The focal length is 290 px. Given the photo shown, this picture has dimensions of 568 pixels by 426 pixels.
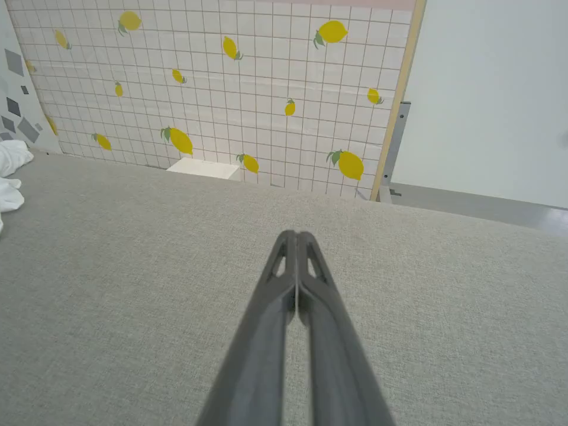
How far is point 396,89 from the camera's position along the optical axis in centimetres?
76.9

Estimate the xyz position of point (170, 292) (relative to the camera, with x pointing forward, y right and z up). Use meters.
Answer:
(0.271, -0.105, -0.074)

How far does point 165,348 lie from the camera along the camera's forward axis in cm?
22.9

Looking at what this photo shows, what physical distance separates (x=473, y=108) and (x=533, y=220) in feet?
1.618

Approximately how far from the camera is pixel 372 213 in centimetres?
41.2

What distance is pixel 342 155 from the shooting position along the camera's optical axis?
2.975 feet

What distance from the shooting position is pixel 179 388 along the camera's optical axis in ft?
0.675

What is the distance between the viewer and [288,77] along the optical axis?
82.4 cm

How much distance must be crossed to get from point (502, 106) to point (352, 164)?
1.641 feet

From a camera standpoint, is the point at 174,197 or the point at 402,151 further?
the point at 402,151

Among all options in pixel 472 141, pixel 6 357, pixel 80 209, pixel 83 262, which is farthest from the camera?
pixel 472 141

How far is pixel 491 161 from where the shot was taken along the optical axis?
0.983 metres

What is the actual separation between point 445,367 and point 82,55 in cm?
124.6

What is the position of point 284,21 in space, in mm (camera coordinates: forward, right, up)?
(751, 2, 502)

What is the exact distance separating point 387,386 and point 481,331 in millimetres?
109

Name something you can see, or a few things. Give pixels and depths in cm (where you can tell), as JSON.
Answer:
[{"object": "grey worktop", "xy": [103, 296], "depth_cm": 26.5}, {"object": "white box", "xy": [203, 167]}, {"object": "lemon-print panel", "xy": [262, 77], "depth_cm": 84.2}]

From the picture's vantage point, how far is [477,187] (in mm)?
1045

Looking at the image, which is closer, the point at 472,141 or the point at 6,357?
the point at 6,357
